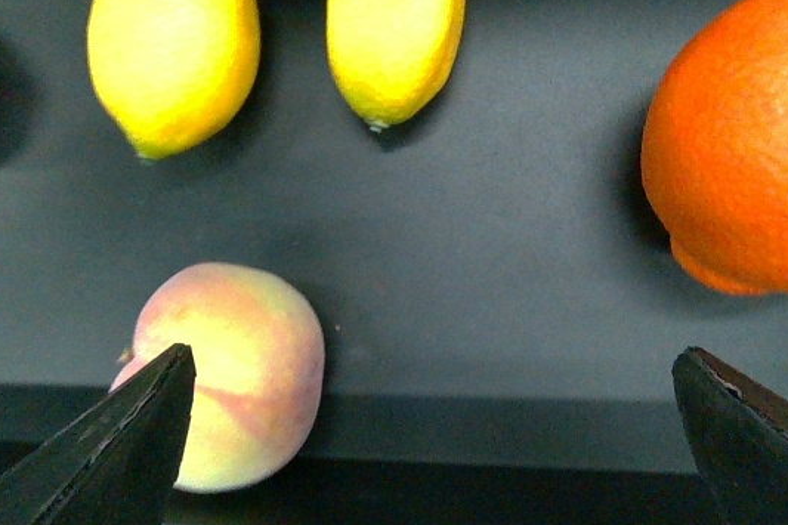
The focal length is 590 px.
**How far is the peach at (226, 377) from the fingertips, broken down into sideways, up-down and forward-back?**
It needs 58 millimeters left, 65 millimeters down and 65 millimeters forward.

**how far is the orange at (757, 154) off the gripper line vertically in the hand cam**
Roughly 12 millimeters up.

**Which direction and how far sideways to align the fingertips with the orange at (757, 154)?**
I'd say 90 millimeters right.

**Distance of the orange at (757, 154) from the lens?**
Looks like 152 millimeters.

